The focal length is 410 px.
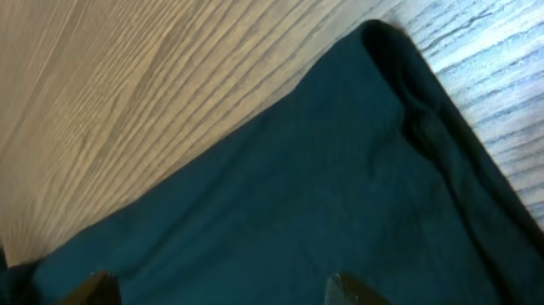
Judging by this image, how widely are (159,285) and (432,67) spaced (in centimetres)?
26.5

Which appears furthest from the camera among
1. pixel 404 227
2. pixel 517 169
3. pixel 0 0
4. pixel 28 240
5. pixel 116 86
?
pixel 28 240

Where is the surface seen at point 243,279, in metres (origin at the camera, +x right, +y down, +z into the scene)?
(-0.020, 0.086, 0.276)

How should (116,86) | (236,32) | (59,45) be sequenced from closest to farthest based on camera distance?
(236,32), (116,86), (59,45)

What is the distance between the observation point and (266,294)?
0.27 metres

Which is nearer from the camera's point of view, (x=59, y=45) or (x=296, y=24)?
(x=296, y=24)

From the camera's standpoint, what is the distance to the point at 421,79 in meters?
0.19

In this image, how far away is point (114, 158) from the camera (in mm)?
357

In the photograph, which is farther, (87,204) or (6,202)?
(6,202)

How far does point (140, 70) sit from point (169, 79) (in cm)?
3.5

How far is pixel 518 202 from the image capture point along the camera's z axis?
0.18 meters

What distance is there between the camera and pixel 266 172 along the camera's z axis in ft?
0.82

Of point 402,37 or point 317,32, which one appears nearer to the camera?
point 402,37

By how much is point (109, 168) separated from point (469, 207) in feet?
0.97

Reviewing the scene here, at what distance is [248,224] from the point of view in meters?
0.27

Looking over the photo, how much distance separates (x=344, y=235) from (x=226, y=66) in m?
0.13

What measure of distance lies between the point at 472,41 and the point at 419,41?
0.069 feet

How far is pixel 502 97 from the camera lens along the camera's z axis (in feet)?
0.59

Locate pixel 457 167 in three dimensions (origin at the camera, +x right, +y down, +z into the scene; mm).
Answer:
(81, 7, 191)

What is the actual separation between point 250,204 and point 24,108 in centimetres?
35.2

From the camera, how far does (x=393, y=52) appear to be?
19.7 centimetres

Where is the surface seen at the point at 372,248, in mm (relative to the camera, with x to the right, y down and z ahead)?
(52, 50, 221)

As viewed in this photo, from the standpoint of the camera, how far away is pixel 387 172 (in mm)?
208
